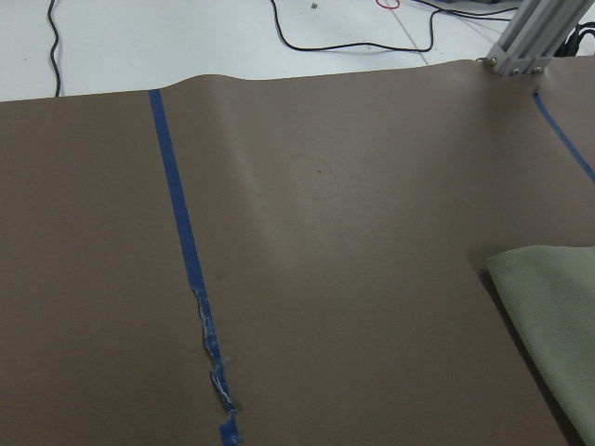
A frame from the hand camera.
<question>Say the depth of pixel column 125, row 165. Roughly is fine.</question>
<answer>34 cm</answer>
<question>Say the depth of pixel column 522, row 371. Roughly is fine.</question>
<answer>31 cm</answer>
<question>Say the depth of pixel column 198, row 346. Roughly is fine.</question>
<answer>28 cm</answer>
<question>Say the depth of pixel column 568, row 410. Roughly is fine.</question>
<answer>30 cm</answer>
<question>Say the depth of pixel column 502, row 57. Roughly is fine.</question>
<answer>47 cm</answer>
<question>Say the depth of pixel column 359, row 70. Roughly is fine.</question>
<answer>62 cm</answer>
